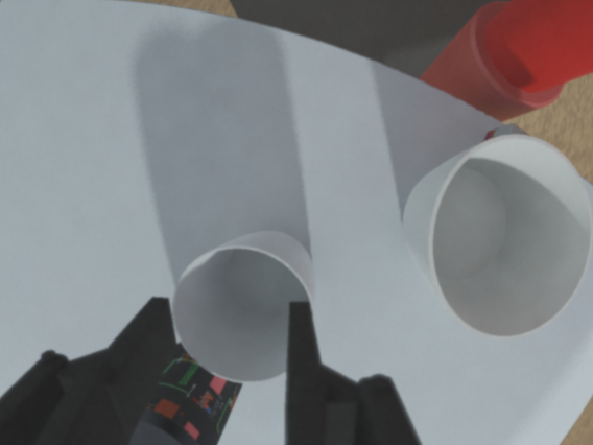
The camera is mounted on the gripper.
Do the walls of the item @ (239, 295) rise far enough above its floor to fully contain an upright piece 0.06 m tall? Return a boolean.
true
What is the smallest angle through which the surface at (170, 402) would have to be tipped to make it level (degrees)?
90°
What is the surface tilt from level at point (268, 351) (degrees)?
89°
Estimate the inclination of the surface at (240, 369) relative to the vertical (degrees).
0°
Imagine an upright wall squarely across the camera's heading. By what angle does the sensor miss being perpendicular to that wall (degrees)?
6°
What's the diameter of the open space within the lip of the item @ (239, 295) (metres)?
0.07 m
